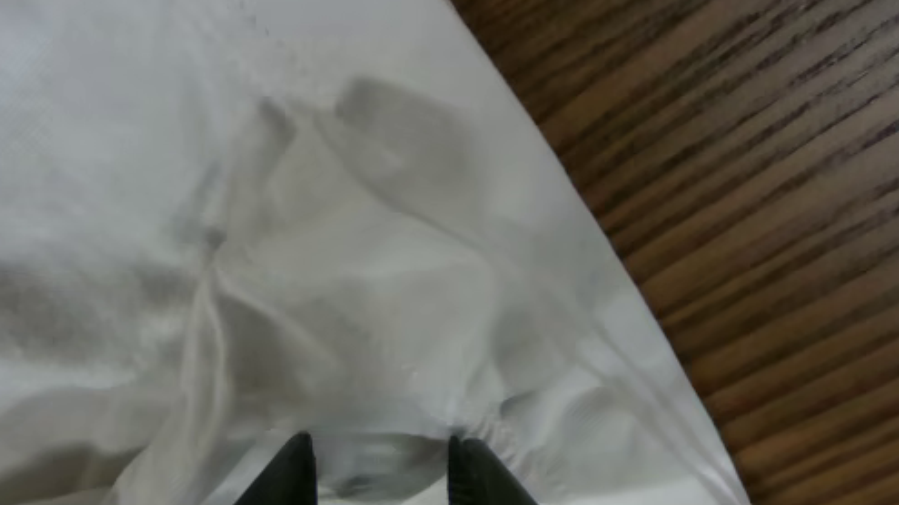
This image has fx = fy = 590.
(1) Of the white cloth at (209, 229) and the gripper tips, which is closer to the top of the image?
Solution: The white cloth at (209, 229)
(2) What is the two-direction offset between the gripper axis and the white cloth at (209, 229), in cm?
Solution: Left 2.8 centimeters; up 3.6 centimeters
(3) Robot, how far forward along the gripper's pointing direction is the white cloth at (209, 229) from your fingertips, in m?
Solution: About 0.010 meters
